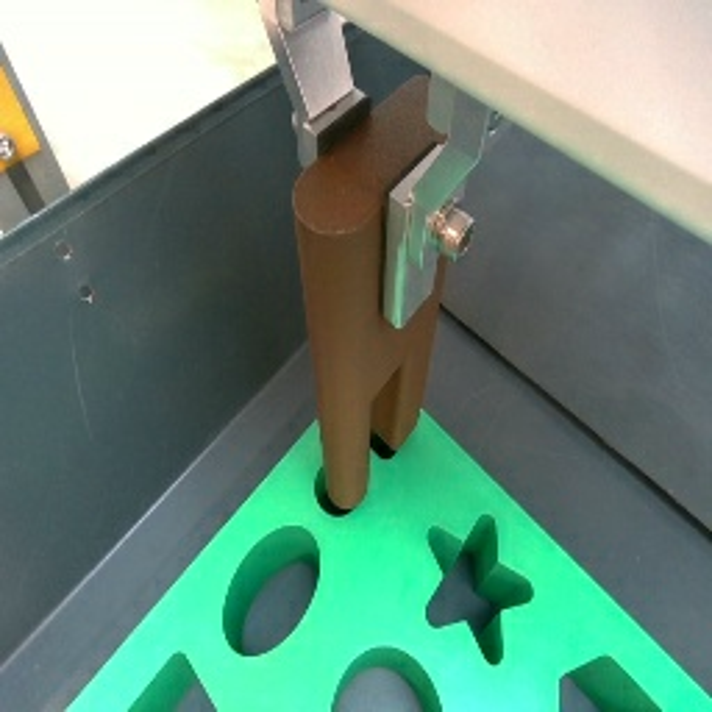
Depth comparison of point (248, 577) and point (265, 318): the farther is point (265, 318).
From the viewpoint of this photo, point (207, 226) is 26 cm away.
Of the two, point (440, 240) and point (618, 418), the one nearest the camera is point (440, 240).
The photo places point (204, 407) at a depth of 30 cm.
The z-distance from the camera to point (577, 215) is 31 cm.
